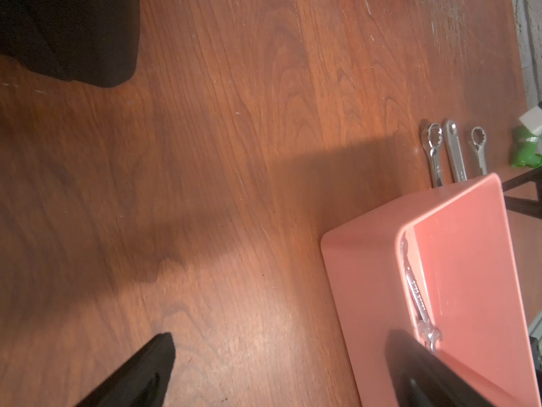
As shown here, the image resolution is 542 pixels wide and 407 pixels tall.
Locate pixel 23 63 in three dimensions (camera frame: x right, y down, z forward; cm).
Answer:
(-11.7, -6.2, 11.6)

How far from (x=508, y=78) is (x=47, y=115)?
2.257 ft

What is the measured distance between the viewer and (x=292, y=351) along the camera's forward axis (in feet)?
0.61

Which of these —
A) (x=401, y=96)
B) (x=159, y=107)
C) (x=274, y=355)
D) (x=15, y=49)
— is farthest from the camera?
(x=401, y=96)

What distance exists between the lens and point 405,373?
7.7cm

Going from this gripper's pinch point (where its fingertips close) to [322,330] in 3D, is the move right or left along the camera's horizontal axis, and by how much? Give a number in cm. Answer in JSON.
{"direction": "right", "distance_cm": 4.1}

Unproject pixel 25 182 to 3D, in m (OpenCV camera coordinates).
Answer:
(-0.126, -0.010, 0.125)

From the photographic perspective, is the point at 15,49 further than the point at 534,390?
No

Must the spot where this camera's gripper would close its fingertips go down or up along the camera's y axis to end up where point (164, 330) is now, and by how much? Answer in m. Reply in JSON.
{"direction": "down", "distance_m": 0.024}

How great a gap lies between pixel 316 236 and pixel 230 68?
0.15 metres

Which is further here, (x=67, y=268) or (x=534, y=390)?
(x=534, y=390)

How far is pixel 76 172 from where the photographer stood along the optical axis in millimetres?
134

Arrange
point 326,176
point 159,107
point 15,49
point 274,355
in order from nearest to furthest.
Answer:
point 15,49, point 159,107, point 274,355, point 326,176

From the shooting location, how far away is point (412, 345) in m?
0.07

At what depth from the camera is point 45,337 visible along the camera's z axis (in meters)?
0.12

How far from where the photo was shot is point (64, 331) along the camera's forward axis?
5.02 inches

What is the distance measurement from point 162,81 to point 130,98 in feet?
0.07

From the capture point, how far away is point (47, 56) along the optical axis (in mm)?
108

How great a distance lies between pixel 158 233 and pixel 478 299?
30.8 cm

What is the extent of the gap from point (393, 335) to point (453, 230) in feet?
0.67

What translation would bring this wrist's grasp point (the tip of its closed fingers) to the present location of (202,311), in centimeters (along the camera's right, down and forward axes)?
(-5.2, 1.8, 6.3)

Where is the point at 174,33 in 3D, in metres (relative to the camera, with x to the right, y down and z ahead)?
(-0.066, -0.109, 0.161)

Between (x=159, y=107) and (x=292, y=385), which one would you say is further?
(x=292, y=385)

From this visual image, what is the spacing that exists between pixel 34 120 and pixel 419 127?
356 millimetres

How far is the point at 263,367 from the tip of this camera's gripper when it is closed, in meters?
0.10

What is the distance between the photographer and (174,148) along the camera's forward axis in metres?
0.16

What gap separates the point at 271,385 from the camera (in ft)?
0.58
